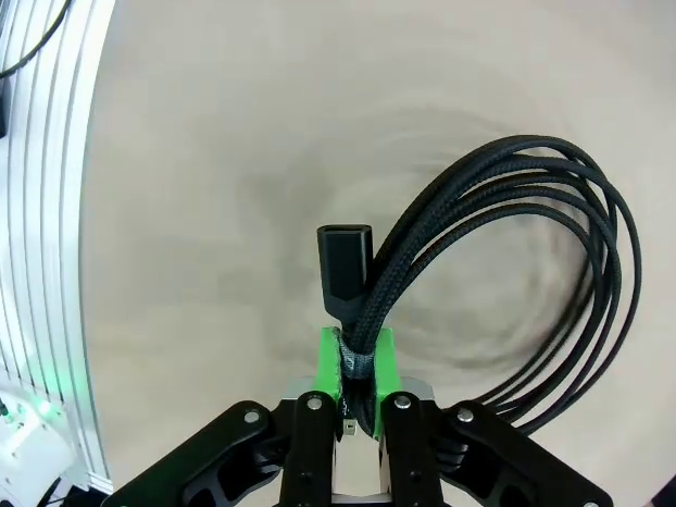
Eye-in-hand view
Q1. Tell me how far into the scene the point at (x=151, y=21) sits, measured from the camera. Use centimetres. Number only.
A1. 14.6

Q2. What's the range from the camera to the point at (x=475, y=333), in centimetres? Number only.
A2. 20.0

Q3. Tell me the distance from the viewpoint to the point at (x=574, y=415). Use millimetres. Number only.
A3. 224

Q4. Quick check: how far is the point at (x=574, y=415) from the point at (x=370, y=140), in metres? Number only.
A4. 0.229

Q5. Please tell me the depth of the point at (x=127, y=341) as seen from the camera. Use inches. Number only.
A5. 8.3

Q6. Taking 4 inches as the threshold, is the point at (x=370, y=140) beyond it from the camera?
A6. Yes

